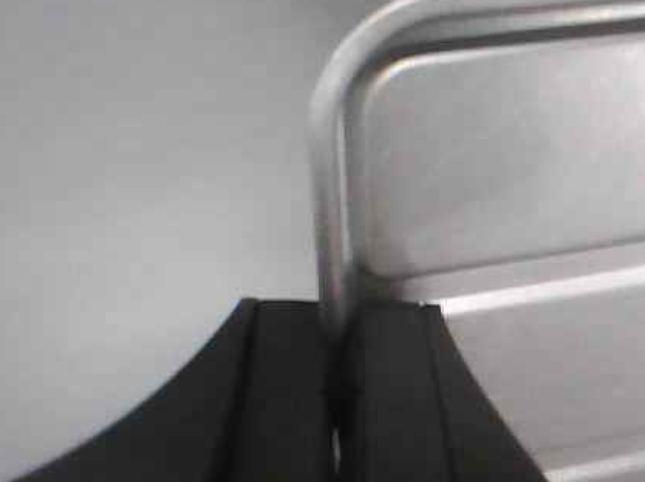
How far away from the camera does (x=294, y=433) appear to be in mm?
90

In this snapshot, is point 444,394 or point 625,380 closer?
point 444,394

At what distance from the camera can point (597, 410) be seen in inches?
6.32

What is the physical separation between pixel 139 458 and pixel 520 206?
0.278ft

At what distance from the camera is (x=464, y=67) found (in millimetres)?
124

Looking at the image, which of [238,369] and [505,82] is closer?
[238,369]

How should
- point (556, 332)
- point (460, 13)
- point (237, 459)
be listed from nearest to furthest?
point (237, 459) < point (460, 13) < point (556, 332)

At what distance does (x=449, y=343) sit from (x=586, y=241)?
1.87 inches

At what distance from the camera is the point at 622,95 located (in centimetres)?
13.2

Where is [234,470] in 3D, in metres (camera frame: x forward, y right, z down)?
(0.082, -0.009, 0.024)

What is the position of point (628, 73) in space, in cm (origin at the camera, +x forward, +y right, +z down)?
(13.1, 5.3, -2.9)

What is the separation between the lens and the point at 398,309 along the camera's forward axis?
116 millimetres

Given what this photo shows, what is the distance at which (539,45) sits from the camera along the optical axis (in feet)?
0.413

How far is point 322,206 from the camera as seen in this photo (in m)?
0.119

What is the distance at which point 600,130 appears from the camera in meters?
0.133

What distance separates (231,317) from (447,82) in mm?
52

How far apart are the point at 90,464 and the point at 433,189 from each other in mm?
77

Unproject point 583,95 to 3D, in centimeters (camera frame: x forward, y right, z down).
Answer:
(13.0, 4.5, -2.5)

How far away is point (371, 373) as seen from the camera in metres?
0.098

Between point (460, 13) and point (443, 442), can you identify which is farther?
point (460, 13)

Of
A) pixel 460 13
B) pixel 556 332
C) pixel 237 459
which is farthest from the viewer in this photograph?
pixel 556 332
